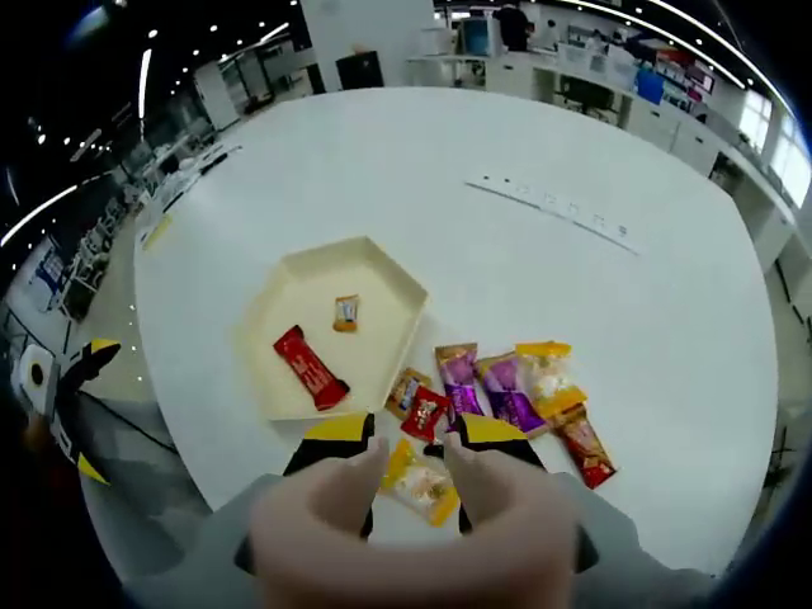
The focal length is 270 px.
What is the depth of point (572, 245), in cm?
29.4
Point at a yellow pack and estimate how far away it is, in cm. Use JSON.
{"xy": [420, 485], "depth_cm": 16.9}
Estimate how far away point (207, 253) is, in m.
0.407
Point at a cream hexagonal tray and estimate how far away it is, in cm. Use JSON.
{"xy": [296, 286], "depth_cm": 31.1}
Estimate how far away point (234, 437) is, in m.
0.219
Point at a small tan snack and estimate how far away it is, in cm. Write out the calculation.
Position in the image: (343, 311)
Opposite edges: (345, 332), (347, 296)
Size in the image = √((347 − 345)² + (332 − 296)²) = 36 px
True size ≈ 3.7 cm
Distance from the camera = focal length × true size / size in the image = 270 × 3.7 / 36 = 27.8 cm
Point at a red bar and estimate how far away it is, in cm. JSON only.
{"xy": [302, 368], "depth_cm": 23.6}
